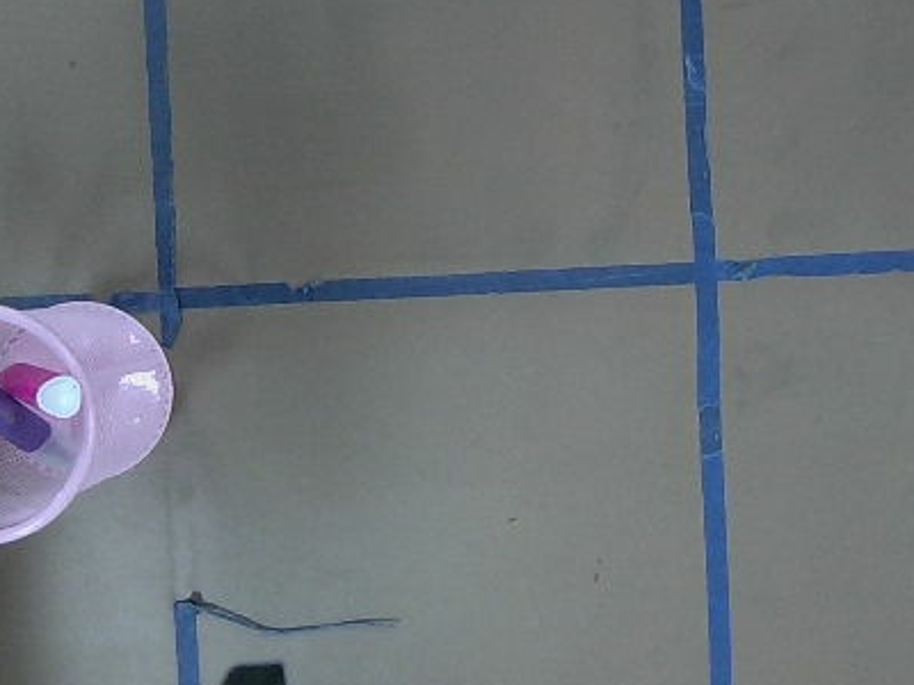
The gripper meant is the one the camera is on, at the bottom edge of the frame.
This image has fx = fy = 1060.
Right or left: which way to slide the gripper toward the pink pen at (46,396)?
left

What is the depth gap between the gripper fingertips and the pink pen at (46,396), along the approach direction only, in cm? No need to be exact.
22

